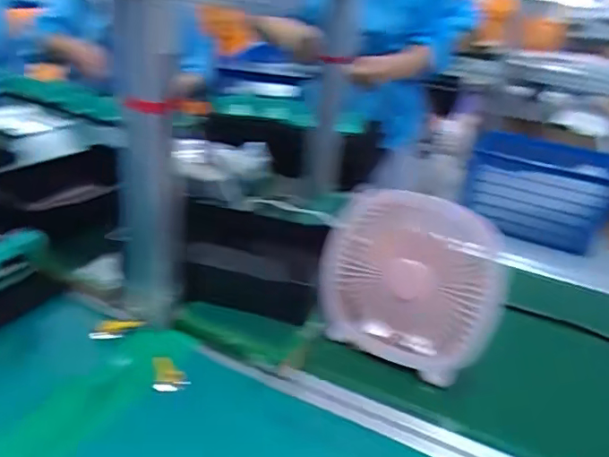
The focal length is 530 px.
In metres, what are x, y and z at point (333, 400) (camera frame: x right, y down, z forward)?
(0.030, 0.178, 0.545)

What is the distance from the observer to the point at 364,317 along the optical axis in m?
0.617

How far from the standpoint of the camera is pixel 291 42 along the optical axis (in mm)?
1198

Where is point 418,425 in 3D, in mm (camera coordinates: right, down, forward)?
(113, 194, 521)

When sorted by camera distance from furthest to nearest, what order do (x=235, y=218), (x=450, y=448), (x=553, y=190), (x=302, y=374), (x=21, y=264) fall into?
1. (x=553, y=190)
2. (x=235, y=218)
3. (x=21, y=264)
4. (x=302, y=374)
5. (x=450, y=448)

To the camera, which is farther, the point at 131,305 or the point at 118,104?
the point at 118,104

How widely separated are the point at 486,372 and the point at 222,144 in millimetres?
615

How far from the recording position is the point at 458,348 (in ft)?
1.861

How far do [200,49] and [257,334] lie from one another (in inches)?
43.60

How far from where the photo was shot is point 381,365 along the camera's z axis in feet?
1.991

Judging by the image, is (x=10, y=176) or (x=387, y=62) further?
(x=387, y=62)

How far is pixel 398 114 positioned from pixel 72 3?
3.192ft

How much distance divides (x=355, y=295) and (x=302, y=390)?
12.8cm

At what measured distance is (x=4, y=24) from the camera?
1.708 meters

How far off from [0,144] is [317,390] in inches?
33.79

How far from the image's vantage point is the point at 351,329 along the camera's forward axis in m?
0.622

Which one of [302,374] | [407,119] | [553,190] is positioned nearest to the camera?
[302,374]

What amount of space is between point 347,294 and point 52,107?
98.3cm

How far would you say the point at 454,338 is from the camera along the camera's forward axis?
1.867ft

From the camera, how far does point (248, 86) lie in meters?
1.814

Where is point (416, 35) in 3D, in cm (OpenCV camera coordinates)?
(27.3, -47.3, 129.6)

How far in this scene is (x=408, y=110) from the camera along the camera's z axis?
1.484 metres

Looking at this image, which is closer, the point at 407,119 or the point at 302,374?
the point at 302,374
